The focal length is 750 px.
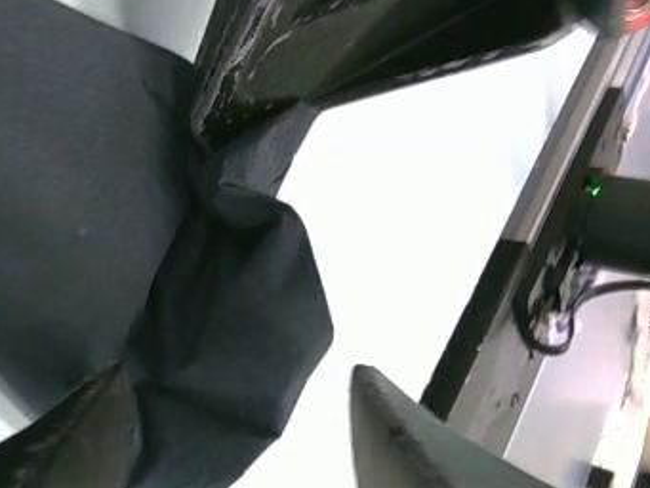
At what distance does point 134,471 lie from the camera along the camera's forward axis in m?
0.168

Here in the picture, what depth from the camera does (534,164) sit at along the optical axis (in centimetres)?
45.0

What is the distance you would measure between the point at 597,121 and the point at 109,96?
0.434 m

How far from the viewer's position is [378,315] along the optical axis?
0.304 metres

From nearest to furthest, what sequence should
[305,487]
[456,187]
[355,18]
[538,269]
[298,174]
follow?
[355,18], [298,174], [305,487], [456,187], [538,269]

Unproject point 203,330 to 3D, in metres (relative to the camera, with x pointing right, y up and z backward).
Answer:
(-0.030, -0.021, -0.178)

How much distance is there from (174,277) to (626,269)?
388 millimetres

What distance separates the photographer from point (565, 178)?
0.483 m

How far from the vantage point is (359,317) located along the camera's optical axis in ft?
0.954

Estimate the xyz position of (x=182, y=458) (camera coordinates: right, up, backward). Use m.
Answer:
(-0.034, -0.051, -0.173)

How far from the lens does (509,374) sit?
47.1 centimetres

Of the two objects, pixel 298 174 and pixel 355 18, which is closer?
pixel 355 18

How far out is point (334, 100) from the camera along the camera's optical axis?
169 millimetres

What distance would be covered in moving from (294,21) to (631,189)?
392 mm

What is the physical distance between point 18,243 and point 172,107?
4.9 centimetres

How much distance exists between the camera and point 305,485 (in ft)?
0.919

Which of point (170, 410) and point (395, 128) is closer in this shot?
point (170, 410)

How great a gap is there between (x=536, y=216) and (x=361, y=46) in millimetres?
318

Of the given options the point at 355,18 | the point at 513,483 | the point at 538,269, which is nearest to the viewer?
the point at 513,483

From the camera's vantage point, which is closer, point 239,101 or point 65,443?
point 65,443

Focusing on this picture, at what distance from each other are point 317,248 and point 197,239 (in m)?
0.077

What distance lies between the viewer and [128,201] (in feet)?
0.543

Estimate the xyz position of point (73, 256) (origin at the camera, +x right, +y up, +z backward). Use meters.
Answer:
(-0.054, -0.003, -0.155)
